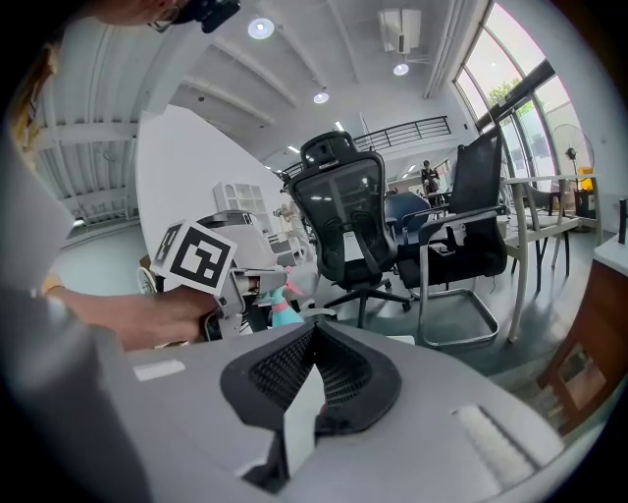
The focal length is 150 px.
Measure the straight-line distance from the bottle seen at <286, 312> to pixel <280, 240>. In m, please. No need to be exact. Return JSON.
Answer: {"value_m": 2.46}
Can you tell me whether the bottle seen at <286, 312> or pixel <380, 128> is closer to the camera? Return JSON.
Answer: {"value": "bottle seen at <286, 312>"}
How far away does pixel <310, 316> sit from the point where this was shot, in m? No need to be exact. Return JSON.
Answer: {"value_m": 1.03}
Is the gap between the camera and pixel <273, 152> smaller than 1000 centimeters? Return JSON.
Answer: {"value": true}
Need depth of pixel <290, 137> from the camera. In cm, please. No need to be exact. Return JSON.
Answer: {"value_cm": 500}
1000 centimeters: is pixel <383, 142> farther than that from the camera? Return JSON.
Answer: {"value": false}
